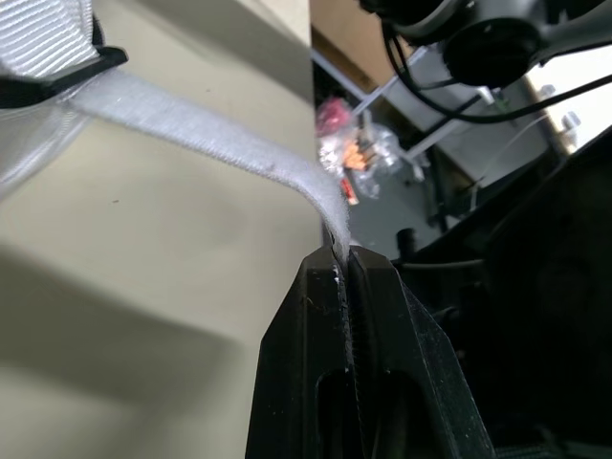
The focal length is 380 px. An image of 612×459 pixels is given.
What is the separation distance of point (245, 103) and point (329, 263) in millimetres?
152

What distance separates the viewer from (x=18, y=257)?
4.04 inches

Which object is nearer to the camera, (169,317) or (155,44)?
(169,317)

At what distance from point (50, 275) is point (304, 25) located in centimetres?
28.0

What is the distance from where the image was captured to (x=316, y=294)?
0.071 m

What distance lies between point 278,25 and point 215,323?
23.3cm

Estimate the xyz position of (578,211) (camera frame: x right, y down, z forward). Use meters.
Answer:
(0.137, -0.010, 0.189)

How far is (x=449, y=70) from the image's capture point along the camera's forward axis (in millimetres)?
275

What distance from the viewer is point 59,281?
0.350 ft

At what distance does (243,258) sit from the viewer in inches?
6.10

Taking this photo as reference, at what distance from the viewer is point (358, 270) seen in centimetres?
7.8

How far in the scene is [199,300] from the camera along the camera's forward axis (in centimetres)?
13.3

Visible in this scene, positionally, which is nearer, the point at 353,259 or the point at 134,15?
the point at 353,259

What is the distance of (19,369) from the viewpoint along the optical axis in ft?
0.302

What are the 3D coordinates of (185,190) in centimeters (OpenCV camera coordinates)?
(-4.9, -1.6, 15.0)

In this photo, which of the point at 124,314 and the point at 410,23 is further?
the point at 410,23

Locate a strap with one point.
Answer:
(211, 143)

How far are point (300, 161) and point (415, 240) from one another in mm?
533
